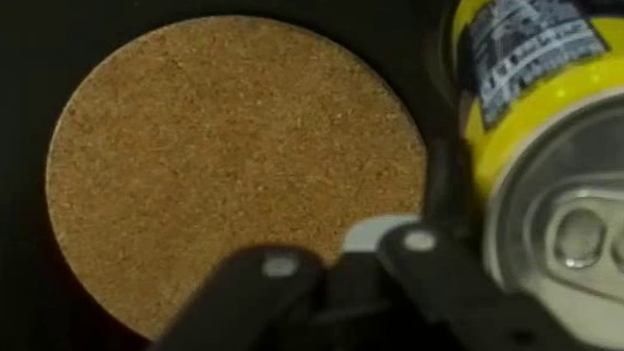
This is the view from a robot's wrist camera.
| the spot at pixel (302, 288) observed depth | 11.3 centimetres. |
| depth of the spot at pixel (327, 215) | 43.8 centimetres. |
| viewer distance to the spot at pixel (496, 54) | 17.4 centimetres. |
| distance from camera to the spot at pixel (206, 316) | 10.9 centimetres. |
| the spot at pixel (373, 12) z-depth | 40.1 centimetres. |
| range the spot at pixel (496, 54) to the spot at pixel (373, 12) | 23.3 centimetres. |
| the spot at pixel (253, 73) camera range | 41.2 centimetres. |
| depth to the spot at pixel (225, 67) | 41.2 centimetres. |
